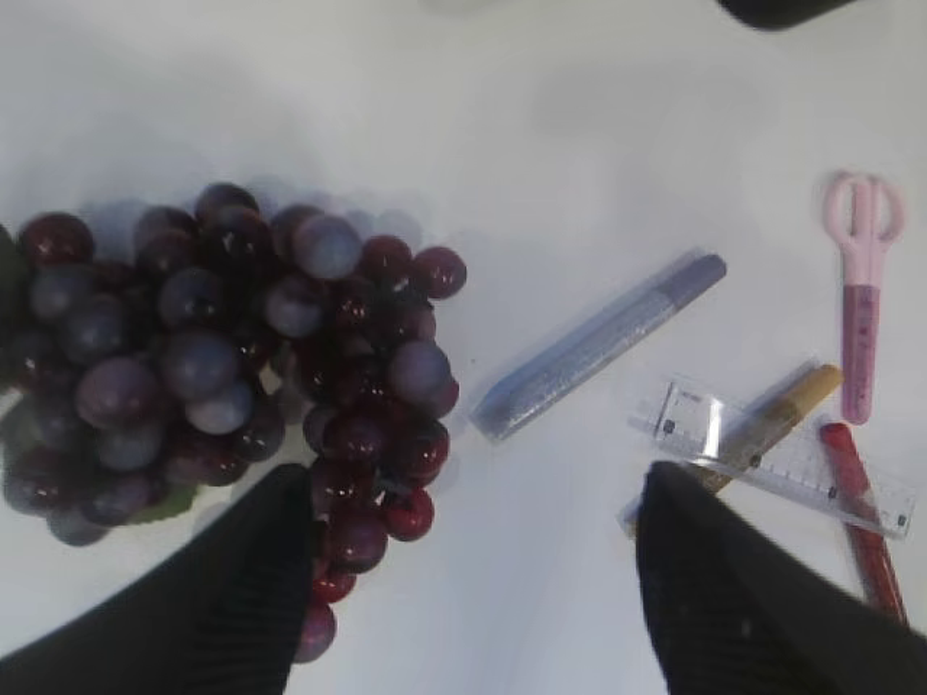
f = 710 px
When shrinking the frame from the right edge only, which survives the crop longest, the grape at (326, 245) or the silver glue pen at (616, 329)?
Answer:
The grape.
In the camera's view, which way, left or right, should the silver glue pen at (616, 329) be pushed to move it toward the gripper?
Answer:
Left.
